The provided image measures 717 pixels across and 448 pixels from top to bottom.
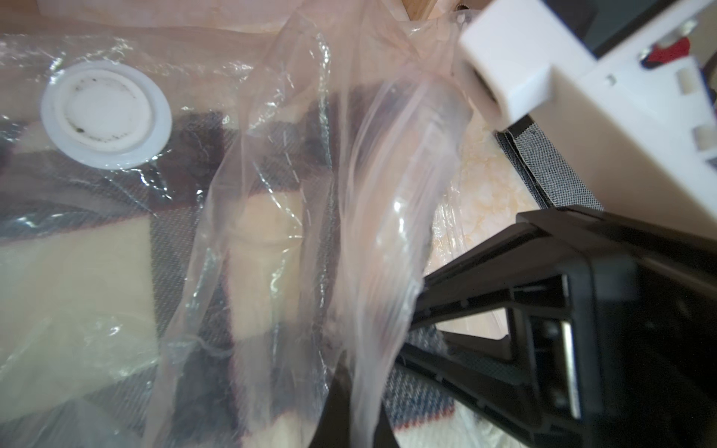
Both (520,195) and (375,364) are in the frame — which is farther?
(520,195)

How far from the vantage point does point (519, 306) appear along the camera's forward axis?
0.084 m

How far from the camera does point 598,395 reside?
68mm

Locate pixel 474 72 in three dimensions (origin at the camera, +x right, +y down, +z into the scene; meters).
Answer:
(0.037, -0.044, 0.079)

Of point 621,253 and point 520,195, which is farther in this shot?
point 520,195

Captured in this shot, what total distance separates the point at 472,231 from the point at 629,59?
245 millimetres

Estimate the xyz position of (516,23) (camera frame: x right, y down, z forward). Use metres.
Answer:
(0.043, -0.050, 0.067)

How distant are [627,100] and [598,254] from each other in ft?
0.136

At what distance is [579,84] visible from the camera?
0.200 ft

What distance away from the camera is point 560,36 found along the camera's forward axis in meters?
0.061

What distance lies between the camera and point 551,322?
7.8 centimetres

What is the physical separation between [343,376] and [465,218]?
252mm

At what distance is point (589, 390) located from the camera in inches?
2.70

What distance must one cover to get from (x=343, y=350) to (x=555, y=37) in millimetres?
107

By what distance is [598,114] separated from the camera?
6.5cm

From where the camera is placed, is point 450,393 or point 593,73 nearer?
point 593,73

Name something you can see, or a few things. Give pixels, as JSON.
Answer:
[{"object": "round white valve cap", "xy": [106, 118]}]

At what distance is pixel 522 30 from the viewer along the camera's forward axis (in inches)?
2.62
